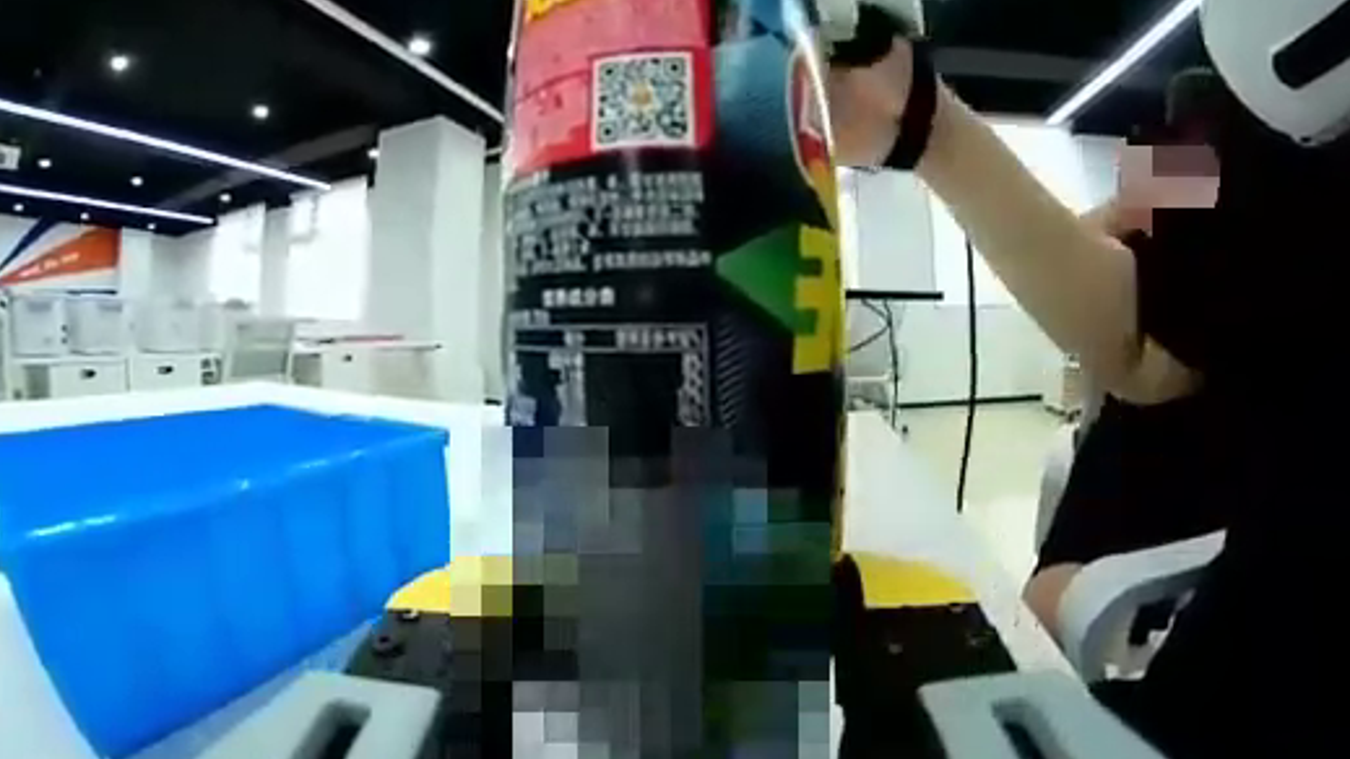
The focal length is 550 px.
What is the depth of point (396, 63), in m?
3.41
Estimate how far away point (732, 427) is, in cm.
7.9
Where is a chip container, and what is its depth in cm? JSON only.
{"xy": [669, 370], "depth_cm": 7.9}
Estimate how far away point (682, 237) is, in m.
0.08
